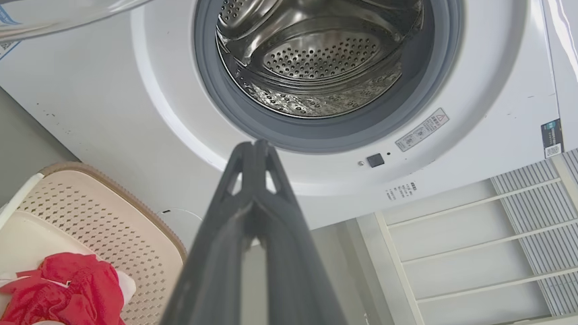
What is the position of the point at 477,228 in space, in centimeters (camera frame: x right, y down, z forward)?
(88.5, 31.1, 166.9)

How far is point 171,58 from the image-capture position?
0.453 metres

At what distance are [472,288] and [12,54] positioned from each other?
183.0cm

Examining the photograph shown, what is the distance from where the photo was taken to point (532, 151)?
510mm

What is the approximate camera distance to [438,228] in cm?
176.0

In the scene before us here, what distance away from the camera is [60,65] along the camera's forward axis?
44.6cm

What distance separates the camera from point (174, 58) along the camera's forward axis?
1.486 feet

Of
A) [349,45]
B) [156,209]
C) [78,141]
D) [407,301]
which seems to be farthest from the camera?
[407,301]

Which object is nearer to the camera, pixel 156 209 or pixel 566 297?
pixel 156 209

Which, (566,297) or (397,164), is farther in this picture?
(566,297)

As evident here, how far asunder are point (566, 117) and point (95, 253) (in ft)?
2.479

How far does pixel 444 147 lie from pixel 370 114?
11.8 centimetres

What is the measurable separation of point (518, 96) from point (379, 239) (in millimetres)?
1558

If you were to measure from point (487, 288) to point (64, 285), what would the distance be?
5.300 feet

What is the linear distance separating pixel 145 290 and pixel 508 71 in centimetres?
63.1

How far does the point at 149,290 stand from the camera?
0.559 metres

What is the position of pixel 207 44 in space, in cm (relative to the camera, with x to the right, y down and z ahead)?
(-11.2, -16.3, 43.8)

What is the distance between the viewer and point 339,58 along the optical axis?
81.0 cm

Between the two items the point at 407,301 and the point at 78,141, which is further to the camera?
the point at 407,301

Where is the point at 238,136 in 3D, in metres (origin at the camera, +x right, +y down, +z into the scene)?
(-0.081, -0.041, 0.526)

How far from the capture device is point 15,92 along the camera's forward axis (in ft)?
1.576

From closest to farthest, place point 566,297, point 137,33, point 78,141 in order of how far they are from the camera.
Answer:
point 137,33
point 78,141
point 566,297

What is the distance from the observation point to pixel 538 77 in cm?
43.5
